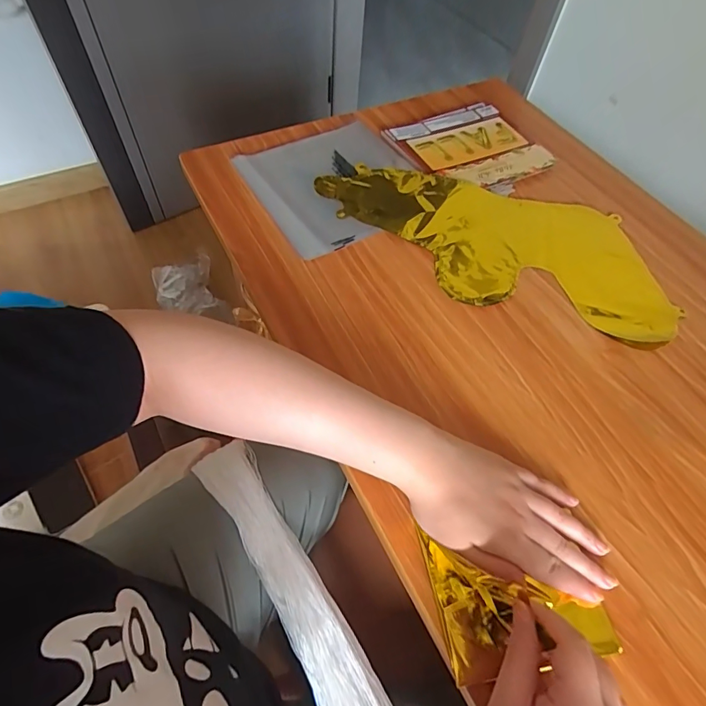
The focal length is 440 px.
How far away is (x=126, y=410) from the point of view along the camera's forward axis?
0.311m

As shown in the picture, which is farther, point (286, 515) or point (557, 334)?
point (286, 515)

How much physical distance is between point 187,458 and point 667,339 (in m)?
0.653

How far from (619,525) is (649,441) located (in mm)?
86

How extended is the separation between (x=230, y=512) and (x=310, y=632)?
155 millimetres

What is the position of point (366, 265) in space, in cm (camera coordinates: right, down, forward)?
(1.6, -10.0, 50.6)

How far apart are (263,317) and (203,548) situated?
0.263 meters

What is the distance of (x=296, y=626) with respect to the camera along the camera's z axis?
0.479m

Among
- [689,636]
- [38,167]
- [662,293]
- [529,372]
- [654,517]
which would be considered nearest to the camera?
[689,636]

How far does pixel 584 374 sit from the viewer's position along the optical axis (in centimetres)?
43.7

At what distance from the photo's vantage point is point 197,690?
309mm

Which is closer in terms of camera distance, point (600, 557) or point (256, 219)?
point (600, 557)

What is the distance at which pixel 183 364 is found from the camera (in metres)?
0.322

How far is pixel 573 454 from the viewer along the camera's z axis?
394mm

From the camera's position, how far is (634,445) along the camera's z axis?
0.398 m

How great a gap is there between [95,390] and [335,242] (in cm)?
31.1

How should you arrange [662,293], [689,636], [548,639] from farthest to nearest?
[662,293] > [689,636] > [548,639]

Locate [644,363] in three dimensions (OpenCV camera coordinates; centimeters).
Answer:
(29.9, 1.1, 45.2)

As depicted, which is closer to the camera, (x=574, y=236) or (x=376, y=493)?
(x=376, y=493)

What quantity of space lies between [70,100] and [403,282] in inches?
57.25

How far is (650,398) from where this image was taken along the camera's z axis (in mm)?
425

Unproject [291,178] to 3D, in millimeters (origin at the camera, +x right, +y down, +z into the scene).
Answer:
(-79, -223, 565)

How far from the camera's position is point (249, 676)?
41.5 cm
